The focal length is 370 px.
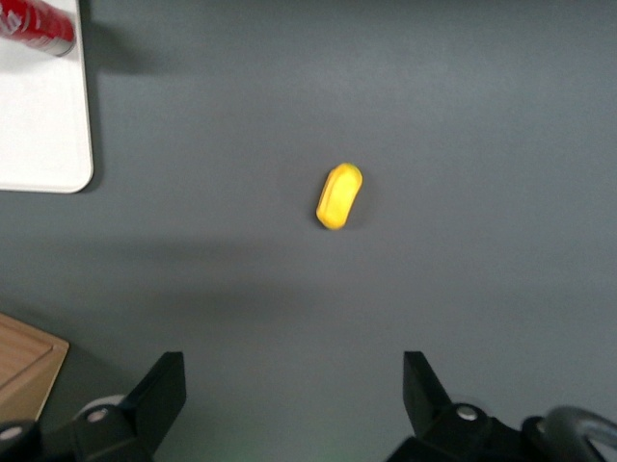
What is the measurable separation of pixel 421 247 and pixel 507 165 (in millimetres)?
154

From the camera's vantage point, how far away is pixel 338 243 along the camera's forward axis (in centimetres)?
49.9

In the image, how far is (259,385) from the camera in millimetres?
546

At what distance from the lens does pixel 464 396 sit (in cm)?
56.0

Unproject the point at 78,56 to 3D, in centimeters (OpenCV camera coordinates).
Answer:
(-27.8, -20.8, 43.6)

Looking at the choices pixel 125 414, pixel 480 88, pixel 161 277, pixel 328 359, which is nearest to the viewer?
pixel 125 414

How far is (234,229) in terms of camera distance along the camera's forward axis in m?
0.490

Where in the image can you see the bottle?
(38, 25)

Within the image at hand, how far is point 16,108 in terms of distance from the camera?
44.7 centimetres

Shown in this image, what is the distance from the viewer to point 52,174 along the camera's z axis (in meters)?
0.465

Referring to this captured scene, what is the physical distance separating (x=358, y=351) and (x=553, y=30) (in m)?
0.486

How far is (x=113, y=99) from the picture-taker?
0.450 meters

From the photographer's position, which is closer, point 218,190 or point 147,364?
point 218,190

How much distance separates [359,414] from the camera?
56.2 centimetres

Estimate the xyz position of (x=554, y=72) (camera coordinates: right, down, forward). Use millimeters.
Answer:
(301, -198, 458)

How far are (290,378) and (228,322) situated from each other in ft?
0.410

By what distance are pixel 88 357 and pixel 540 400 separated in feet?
2.228

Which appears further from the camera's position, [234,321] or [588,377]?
[588,377]
